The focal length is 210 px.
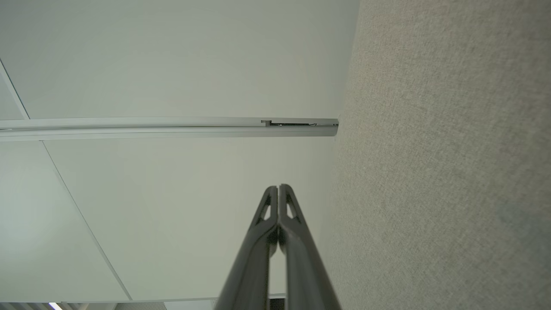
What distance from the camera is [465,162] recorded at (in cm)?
13.6

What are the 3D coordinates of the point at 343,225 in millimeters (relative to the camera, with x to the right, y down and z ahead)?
(117, 90, 360)

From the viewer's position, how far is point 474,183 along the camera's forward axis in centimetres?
12.9

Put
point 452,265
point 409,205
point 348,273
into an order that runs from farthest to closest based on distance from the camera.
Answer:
1. point 348,273
2. point 409,205
3. point 452,265

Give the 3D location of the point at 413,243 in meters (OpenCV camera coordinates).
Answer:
(0.120, 0.062, 0.182)

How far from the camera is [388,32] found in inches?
9.52

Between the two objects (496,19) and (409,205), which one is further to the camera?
(409,205)

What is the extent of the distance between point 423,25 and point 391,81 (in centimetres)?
5.8

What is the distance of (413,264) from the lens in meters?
0.180

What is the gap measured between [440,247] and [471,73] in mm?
123

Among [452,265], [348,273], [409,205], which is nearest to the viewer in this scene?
[452,265]

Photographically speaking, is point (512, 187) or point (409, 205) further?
point (409, 205)

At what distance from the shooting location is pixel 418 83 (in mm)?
185

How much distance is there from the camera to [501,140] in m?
0.113

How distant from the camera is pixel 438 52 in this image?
0.534ft

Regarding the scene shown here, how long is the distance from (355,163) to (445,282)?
199 millimetres

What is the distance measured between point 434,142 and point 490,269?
0.304 ft

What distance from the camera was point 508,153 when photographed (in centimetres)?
10.9

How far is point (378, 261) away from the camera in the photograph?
238mm

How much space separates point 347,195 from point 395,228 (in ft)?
0.454

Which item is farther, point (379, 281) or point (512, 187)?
point (379, 281)

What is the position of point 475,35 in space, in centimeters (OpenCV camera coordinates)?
(13.1, -9.0, 13.0)

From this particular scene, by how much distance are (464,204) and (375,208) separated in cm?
11.9
